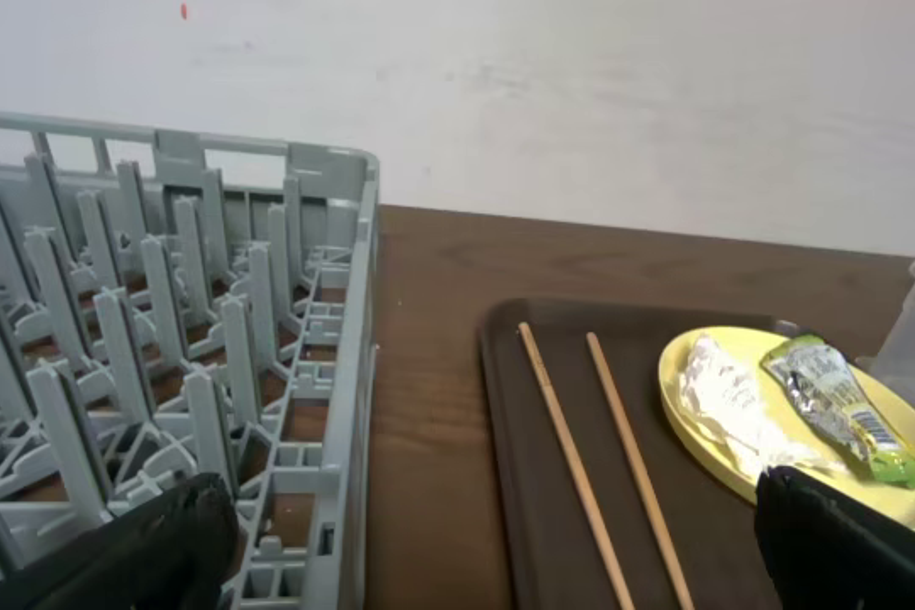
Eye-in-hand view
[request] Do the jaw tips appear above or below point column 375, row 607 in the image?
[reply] Above.
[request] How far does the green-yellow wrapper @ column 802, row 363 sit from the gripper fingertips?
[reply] Approx. 14.9 in.
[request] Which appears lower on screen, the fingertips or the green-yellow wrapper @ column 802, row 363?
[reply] The fingertips.
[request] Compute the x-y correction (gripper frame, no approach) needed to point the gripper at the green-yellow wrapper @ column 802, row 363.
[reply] 9.0 in to the right and 5.5 in down.
